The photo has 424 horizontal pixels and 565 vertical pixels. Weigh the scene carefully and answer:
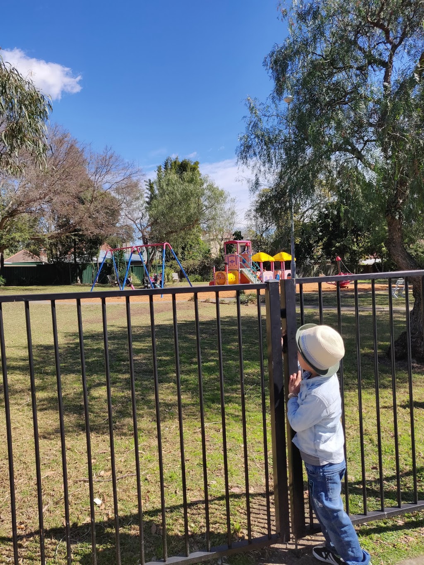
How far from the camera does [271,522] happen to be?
8.20ft

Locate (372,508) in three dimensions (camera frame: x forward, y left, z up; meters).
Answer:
(2.57, -1.03, -1.46)

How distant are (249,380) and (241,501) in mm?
2833

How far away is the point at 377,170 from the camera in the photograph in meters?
5.80

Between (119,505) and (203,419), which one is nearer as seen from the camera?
(203,419)

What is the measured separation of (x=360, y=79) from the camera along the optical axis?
20.5ft

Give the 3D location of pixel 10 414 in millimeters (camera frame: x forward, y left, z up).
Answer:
(4527, 2280, -1503)

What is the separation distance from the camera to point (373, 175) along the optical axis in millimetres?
6141

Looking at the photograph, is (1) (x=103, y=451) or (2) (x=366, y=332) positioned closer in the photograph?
(1) (x=103, y=451)

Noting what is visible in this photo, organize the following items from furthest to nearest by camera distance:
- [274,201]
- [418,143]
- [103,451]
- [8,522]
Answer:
[274,201]
[418,143]
[103,451]
[8,522]

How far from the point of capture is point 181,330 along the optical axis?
963cm

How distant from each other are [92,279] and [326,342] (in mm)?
34162

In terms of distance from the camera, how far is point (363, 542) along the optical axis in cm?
223

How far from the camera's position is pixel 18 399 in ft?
16.3

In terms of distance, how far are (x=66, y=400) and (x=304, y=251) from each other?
29.2 metres

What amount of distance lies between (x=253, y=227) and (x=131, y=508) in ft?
25.8

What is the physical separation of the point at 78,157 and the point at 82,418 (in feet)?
83.6

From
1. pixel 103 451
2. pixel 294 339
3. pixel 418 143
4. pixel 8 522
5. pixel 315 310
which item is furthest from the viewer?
pixel 315 310

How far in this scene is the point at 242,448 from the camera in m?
3.53

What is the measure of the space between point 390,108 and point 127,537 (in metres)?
5.89

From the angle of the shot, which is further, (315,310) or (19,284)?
(19,284)

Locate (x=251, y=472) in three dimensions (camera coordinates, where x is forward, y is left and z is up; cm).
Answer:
(311, -31, -148)

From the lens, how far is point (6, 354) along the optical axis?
23.3 ft
